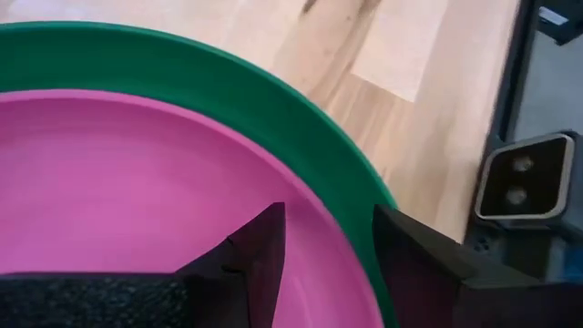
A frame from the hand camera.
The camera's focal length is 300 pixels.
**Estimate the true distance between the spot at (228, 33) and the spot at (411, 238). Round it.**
15 cm

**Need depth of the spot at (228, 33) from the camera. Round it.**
17 cm

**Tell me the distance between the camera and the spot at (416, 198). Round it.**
17 cm

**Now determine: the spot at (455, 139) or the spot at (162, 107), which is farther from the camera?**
The spot at (455, 139)

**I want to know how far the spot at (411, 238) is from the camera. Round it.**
7 cm

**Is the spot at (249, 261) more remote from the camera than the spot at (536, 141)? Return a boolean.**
False

